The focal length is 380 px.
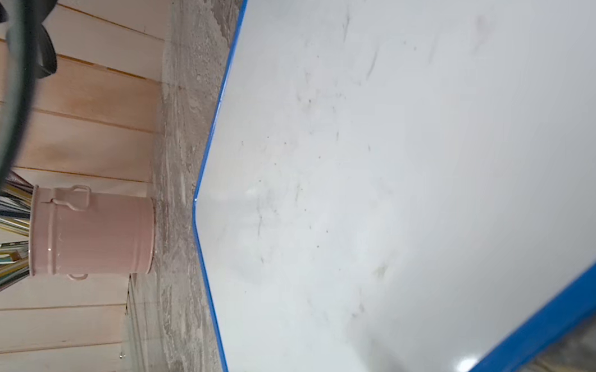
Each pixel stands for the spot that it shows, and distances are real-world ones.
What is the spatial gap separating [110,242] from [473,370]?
1.445ft

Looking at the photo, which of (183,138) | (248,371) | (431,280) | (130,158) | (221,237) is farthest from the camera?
(130,158)

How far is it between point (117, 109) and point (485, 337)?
0.535 meters

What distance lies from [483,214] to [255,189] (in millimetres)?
131

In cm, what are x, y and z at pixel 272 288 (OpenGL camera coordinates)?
(-1.1, -4.4, -17.0)

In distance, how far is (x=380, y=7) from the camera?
0.113 m

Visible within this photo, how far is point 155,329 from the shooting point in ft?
1.373

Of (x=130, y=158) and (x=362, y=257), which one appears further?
(x=130, y=158)

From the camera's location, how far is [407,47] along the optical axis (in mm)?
102

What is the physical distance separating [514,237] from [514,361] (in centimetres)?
2.4

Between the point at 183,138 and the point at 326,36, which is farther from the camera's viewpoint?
the point at 183,138

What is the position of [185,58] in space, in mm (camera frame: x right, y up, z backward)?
(-97, 103, -371)

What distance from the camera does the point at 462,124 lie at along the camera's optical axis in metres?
0.083

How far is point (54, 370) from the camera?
25.57 inches

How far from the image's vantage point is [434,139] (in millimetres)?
90

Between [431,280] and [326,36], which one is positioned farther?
[326,36]

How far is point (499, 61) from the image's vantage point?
0.077 metres

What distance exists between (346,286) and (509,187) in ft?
0.208

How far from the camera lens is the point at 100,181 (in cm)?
55.0

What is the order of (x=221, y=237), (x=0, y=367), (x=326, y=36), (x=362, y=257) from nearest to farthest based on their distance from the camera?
(x=362, y=257) → (x=326, y=36) → (x=221, y=237) → (x=0, y=367)

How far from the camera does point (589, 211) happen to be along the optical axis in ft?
0.197

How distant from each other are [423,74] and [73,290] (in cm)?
66.0

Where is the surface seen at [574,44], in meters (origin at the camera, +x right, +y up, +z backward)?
(0.049, 0.023, -0.064)
